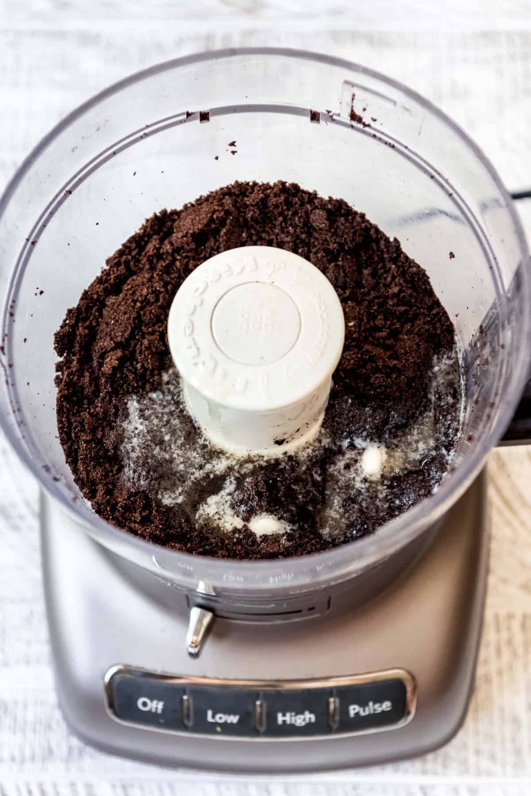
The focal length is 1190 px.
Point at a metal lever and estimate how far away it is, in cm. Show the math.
Position in the image: (198, 629)
Endpoints: (191, 654), (203, 608)
Size in the image = √((203 - 191)² + (654 - 608)²) = 48 px
Real size ≈ 2.1 cm
Distance from the camera = focal length · real size / size in the image = 1190 · 2.1 / 48 = 52.1 cm
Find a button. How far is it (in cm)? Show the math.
Position in the image: (146, 701)
Endpoints: (111, 689), (182, 712)
Size in the image = √((182 - 111)² + (712 - 689)²) = 75 px
Real size ≈ 3.4 cm
Distance from the camera = focal length · real size / size in the image = 1190 · 3.4 / 75 = 53.9 cm
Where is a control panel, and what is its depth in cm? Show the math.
Position in the image: (260, 704)
Endpoints: (107, 701), (416, 704)
Size in the image = √((416 - 107)² + (704 - 701)²) = 309 px
Real size ≈ 14.0 cm
Distance from the camera = focal length · real size / size in the image = 1190 · 14.0 / 309 = 53.9 cm
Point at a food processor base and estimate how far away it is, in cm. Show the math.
Position in the image: (267, 651)
Endpoints: (53, 658), (477, 648)
Size in the image = √((477 - 53)² + (658 - 648)²) = 424 px
Real size ≈ 19.7 cm
Distance from the camera = focal length · real size / size in the image = 1190 · 19.7 / 424 = 55.3 cm
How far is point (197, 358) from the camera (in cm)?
48.0
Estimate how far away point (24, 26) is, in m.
0.722
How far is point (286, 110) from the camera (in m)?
0.556
